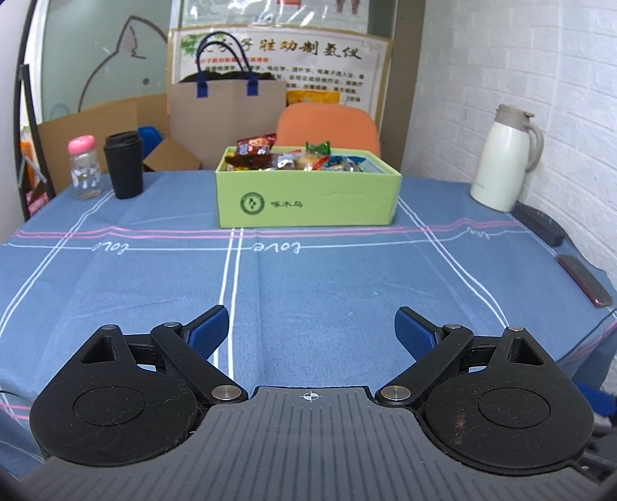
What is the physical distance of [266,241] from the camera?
406 millimetres

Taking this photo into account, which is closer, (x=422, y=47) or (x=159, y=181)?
(x=159, y=181)

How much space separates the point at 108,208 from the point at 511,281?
0.72 meters

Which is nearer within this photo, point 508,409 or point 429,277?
point 508,409

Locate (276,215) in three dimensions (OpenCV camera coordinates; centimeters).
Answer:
(-5.8, -4.2, 43.1)

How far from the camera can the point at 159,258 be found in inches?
13.61

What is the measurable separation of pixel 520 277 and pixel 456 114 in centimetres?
74.8

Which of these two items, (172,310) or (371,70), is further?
(371,70)

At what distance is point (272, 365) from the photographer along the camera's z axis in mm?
236

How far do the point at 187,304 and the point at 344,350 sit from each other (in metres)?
0.17

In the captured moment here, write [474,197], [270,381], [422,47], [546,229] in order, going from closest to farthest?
[270,381] → [546,229] → [474,197] → [422,47]

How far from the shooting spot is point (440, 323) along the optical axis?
0.29m

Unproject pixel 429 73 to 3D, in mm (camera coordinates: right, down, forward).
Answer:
(491, -727, 1008)

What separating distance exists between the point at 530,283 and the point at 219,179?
50.5 centimetres

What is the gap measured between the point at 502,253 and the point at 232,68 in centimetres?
117.4

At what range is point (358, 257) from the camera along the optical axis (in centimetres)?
39.3

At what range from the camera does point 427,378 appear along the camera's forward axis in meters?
0.07

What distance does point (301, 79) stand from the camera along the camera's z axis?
1.10 metres

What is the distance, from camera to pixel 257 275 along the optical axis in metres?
0.34

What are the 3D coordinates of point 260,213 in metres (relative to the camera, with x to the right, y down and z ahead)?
(-0.081, -0.044, 0.424)

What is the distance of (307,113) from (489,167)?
1.924ft

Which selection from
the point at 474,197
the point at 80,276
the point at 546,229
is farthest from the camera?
the point at 474,197

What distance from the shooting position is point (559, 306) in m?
0.32
